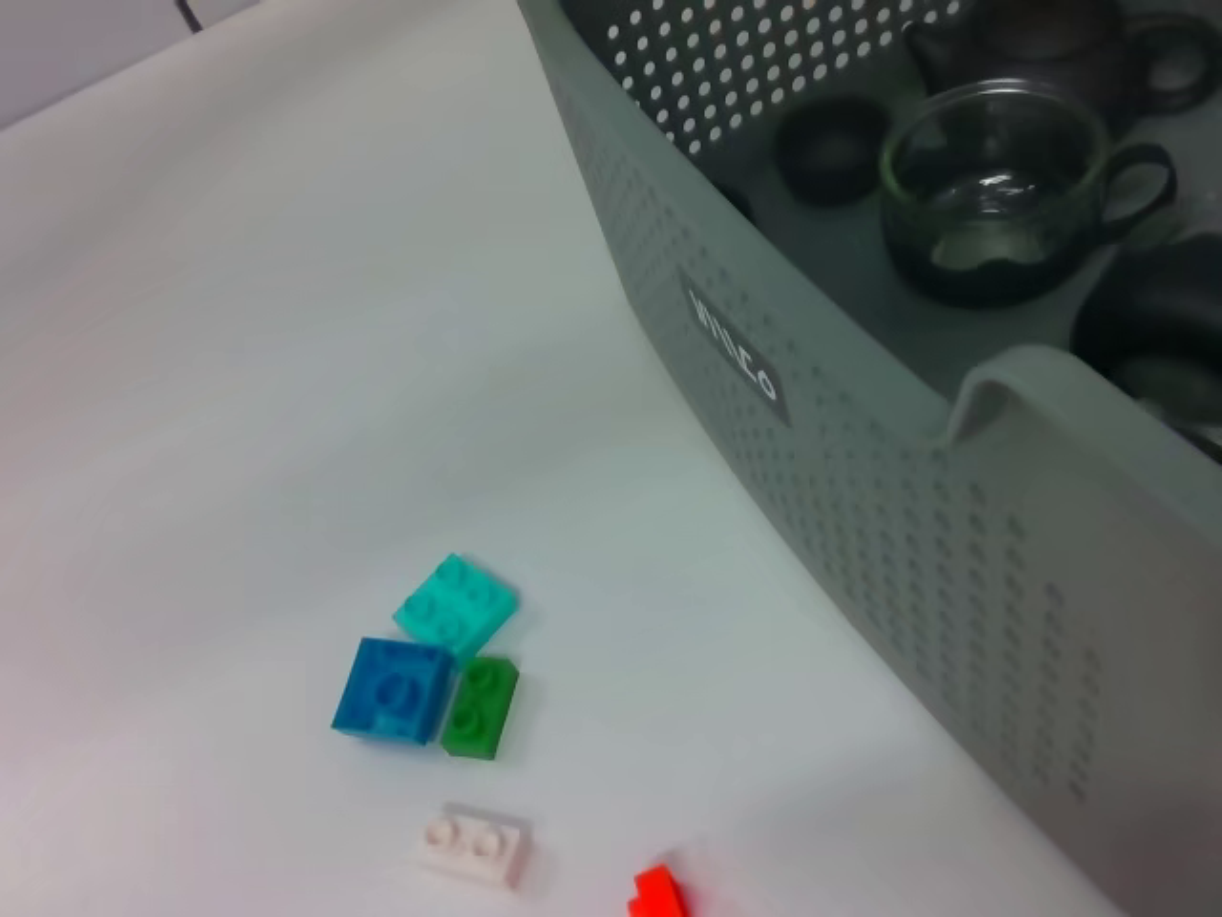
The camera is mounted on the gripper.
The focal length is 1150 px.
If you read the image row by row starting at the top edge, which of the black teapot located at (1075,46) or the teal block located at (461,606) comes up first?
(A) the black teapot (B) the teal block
A
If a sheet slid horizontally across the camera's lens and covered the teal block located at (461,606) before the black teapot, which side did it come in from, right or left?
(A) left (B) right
A
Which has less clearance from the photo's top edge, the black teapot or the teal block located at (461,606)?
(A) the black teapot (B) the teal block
A
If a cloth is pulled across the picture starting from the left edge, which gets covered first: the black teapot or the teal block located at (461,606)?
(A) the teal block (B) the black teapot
A
